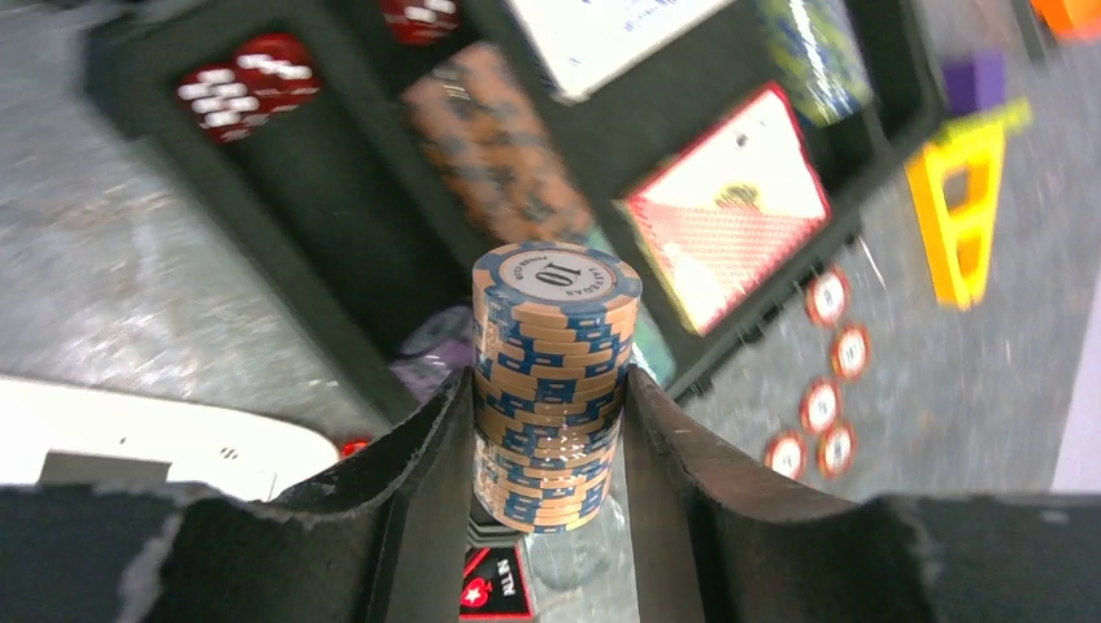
Input: For a 5 centimeters opening, is the red die seen at x=273, y=61 narrow enough?
Output: yes
Input: Who's farther from the camera here, the red-black triangle marker seen at x=495, y=591 or the red die seen at x=273, y=61?
Output: red-black triangle marker
